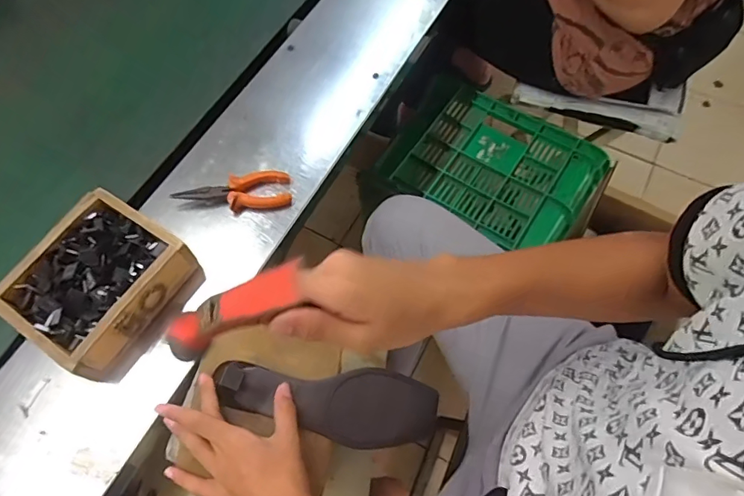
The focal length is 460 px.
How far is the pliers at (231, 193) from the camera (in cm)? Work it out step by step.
Opposite edges: (171, 197), (291, 192)
Physical size parallel to the image plane ≈ 16.2 cm
Size in the image = √((291 − 171)² + (197 − 192)²) = 120 px
Depth = focal length × physical size ÷ size in the image = 460 × 16.2 ÷ 120 = 62.1 cm
